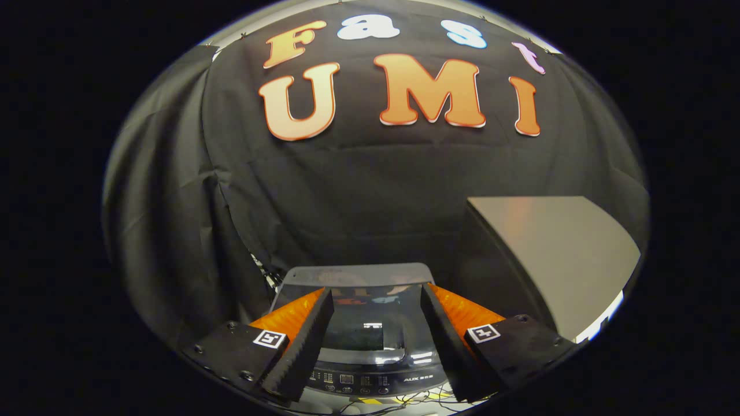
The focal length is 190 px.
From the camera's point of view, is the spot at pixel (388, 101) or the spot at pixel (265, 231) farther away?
The spot at pixel (265, 231).
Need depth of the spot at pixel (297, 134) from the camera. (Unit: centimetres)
52.7cm.
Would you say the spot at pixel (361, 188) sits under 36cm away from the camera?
No.
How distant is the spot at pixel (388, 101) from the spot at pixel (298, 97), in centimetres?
29.5cm.
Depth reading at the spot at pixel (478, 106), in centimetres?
45.1cm.
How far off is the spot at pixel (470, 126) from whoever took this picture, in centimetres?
49.3cm.
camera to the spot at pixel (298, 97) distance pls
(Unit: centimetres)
45.8cm.
